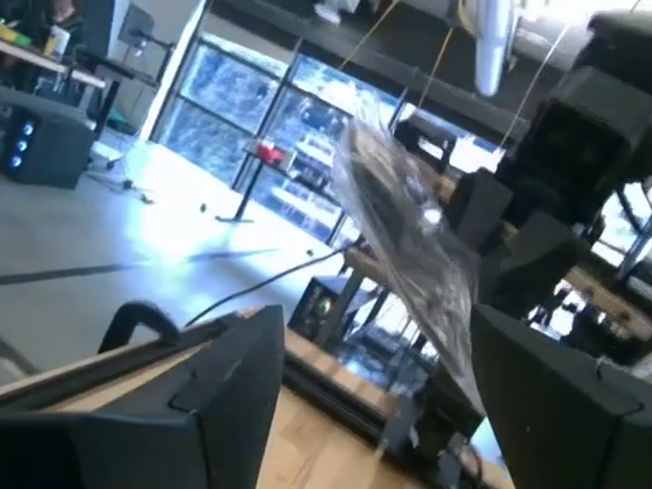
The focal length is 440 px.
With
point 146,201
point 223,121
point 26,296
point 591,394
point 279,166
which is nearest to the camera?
point 591,394

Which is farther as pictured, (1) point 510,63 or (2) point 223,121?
(2) point 223,121

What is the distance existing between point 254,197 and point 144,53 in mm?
1798

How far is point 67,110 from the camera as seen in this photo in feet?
11.671

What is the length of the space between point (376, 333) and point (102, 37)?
11.204 feet

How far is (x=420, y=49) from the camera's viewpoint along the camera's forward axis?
14.942 ft

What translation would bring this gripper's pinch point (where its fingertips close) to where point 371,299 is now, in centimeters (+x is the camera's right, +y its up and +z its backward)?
(30.7, -36.7, -297.4)

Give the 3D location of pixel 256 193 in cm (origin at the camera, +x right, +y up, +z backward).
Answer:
(-79.5, 58.1, -508.4)

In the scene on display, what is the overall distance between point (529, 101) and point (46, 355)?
4.403m

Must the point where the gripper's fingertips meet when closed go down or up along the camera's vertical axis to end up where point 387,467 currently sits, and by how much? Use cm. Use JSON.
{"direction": "down", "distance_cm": 29.1}

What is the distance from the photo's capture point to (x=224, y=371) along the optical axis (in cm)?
7.0

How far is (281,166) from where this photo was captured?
4.630 meters

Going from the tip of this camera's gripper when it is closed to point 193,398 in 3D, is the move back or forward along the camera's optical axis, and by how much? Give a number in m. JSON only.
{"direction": "back", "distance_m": 0.047}

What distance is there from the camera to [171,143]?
549.0 cm

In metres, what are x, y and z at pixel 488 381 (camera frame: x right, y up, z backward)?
(0.035, -0.029, -0.093)

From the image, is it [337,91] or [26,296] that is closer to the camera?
[26,296]

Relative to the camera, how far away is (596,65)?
9.54 inches

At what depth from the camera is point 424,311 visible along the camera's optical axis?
0.474 feet

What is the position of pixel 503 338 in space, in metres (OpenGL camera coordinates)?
(0.035, -0.019, -0.086)

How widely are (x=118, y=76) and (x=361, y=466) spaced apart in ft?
14.155

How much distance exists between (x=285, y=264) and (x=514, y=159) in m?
4.242

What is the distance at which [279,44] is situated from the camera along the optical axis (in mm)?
5024

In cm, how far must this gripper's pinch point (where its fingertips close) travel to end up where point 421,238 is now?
4.5

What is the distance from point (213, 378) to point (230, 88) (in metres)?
5.593

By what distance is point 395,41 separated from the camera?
4.631m

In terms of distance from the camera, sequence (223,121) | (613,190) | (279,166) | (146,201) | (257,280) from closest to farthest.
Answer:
(613,190) → (257,280) → (146,201) → (279,166) → (223,121)
